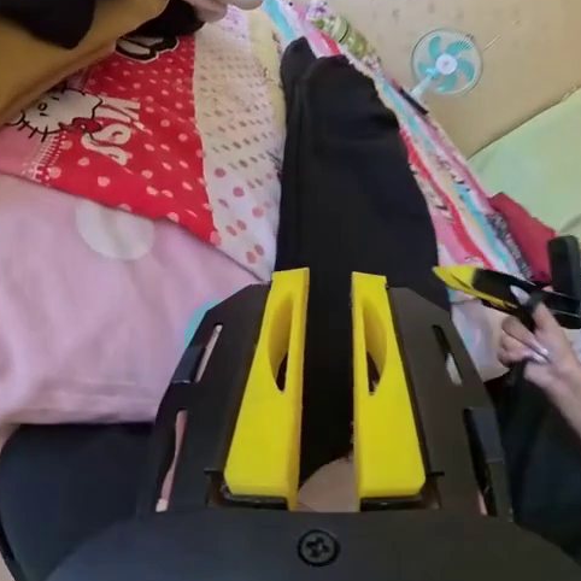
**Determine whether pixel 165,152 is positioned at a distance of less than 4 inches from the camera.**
no

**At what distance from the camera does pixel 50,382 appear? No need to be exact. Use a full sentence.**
The depth of pixel 50,382 is 6 inches.

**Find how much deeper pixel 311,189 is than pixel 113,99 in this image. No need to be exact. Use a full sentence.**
With pixel 113,99 set to zero depth, pixel 311,189 sits at 3 inches.

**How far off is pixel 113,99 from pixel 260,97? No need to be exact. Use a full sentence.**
Going straight from pixel 260,97 to pixel 113,99 covers 9 inches.

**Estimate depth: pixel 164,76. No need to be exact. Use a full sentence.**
Pixel 164,76 is at a depth of 13 inches.

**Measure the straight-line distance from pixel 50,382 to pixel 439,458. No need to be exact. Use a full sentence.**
The distance from pixel 50,382 to pixel 439,458 is 7 inches.

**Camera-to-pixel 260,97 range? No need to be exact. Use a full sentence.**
The camera is separated from pixel 260,97 by 17 inches.

